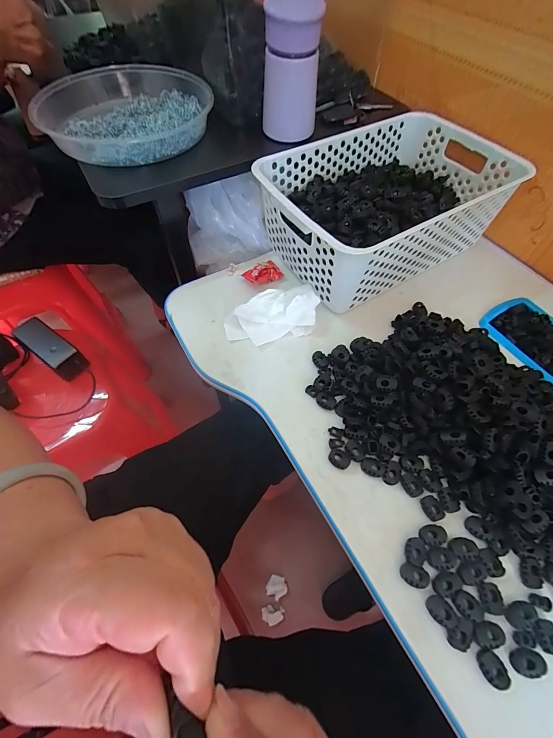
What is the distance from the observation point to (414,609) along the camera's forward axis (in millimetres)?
267

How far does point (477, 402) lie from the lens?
0.31 meters

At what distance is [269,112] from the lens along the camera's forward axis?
1.496ft

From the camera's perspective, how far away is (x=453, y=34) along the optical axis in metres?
0.47

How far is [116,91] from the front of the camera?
0.56 metres

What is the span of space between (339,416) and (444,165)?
17.76 inches

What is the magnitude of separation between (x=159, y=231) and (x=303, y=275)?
484mm

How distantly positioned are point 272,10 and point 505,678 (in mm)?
670

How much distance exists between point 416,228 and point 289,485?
0.70 metres

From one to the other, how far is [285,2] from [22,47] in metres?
0.43

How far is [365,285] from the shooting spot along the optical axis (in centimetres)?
39.4

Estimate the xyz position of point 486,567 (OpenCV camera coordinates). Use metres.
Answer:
(0.177, 0.167, 0.275)

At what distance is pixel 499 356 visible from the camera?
374 millimetres

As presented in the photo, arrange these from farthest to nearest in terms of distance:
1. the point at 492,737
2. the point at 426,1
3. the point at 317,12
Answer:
the point at 426,1, the point at 317,12, the point at 492,737

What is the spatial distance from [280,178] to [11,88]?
1.51 metres

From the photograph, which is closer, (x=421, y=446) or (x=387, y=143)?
(x=421, y=446)

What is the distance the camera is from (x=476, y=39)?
1.458 feet

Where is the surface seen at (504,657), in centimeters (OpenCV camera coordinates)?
(17.4, 21.9, 24.9)

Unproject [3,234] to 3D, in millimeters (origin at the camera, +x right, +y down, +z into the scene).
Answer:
(-528, -259, 631)

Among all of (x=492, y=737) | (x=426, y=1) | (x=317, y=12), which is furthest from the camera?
(x=426, y=1)

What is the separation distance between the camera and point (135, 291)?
138.6 centimetres

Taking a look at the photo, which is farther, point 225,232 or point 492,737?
point 225,232
